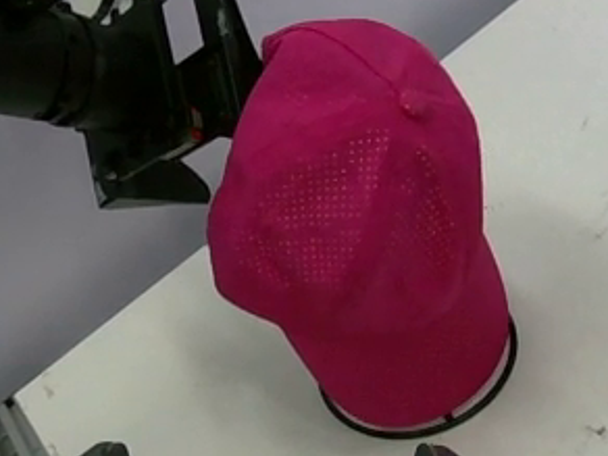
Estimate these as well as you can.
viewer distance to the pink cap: 0.409 metres
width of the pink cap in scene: 0.147 metres
